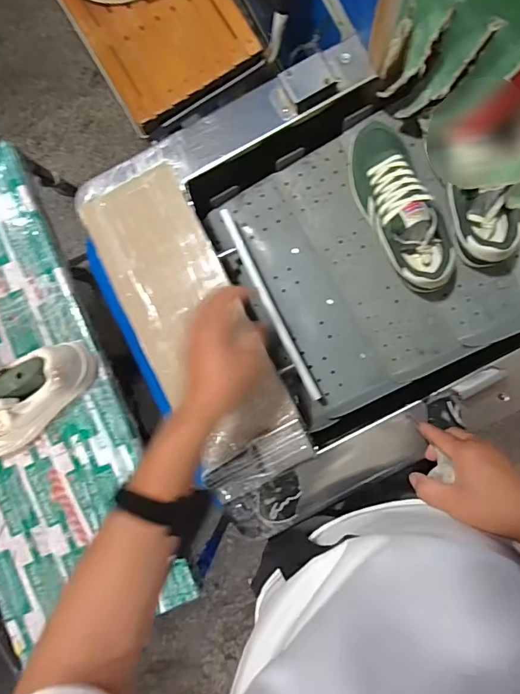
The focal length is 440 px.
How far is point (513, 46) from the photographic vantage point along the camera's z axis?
16.62 inches

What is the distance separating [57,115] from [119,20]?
0.769 metres

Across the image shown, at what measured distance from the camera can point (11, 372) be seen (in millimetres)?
653

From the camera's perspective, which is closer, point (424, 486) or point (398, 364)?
point (424, 486)

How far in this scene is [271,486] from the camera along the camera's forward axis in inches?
25.74

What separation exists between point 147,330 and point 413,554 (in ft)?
1.494

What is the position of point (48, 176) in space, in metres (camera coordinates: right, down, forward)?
(-0.421, -0.342, 0.875)

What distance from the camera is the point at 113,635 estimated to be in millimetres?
389

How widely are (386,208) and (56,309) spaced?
565 mm

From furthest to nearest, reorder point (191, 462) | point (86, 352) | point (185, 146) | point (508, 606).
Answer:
point (86, 352)
point (185, 146)
point (191, 462)
point (508, 606)

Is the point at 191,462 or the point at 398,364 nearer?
the point at 191,462

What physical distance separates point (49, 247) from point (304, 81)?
503 millimetres

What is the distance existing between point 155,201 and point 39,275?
0.849ft

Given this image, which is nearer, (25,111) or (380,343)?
(380,343)

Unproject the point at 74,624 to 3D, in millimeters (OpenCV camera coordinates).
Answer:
(-147, 220, 381)

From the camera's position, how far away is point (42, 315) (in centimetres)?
76.7

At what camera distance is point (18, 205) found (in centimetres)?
76.1

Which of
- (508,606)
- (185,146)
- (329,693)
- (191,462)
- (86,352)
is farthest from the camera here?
(86,352)

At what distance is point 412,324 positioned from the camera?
0.660m

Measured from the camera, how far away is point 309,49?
59.6 cm

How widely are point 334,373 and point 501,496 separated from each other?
307 mm

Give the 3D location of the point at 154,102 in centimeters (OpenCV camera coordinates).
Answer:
(-19.3, -45.1, 78.3)

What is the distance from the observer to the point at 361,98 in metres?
0.636
